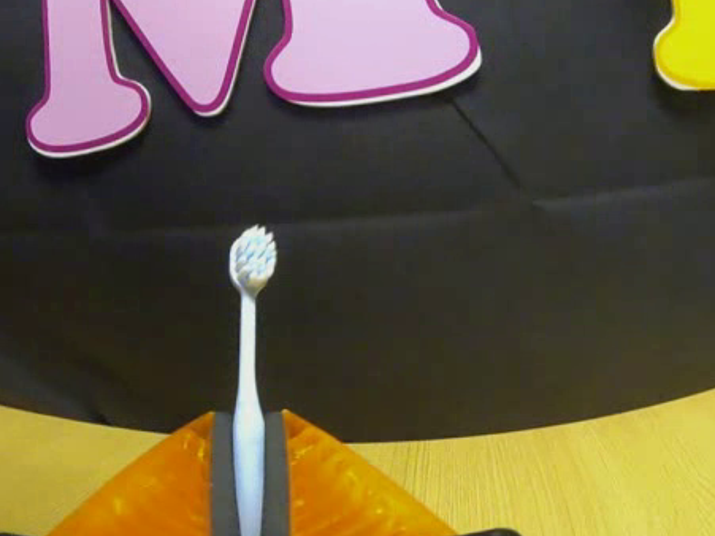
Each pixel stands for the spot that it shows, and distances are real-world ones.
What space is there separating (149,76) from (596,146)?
1.070ft

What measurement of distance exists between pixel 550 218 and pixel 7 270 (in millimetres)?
472

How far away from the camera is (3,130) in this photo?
1.134 ft

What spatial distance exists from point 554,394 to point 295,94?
33.0cm

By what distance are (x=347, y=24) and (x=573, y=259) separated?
0.793 ft

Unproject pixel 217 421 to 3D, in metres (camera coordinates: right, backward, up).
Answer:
(-0.037, -0.136, -0.051)

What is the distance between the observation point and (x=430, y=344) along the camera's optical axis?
1.254ft

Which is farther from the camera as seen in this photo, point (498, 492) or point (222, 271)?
point (222, 271)

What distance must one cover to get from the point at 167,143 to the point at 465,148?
0.698ft

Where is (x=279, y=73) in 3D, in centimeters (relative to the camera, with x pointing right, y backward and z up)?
(-4.9, -31.7, 14.8)

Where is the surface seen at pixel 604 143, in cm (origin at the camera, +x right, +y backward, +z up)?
(17.7, -31.7, 8.7)

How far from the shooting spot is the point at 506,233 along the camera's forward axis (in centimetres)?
34.4

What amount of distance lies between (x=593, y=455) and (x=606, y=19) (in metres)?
0.342

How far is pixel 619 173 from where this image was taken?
32.2 cm

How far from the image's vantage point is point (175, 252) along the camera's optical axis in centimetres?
37.5

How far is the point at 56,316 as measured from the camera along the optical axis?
420mm

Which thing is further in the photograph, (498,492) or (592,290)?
(592,290)

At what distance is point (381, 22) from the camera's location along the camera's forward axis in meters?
0.303

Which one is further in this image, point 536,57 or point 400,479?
point 400,479

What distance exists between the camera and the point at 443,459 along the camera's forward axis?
0.370 m

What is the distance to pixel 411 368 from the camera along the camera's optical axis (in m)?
0.393
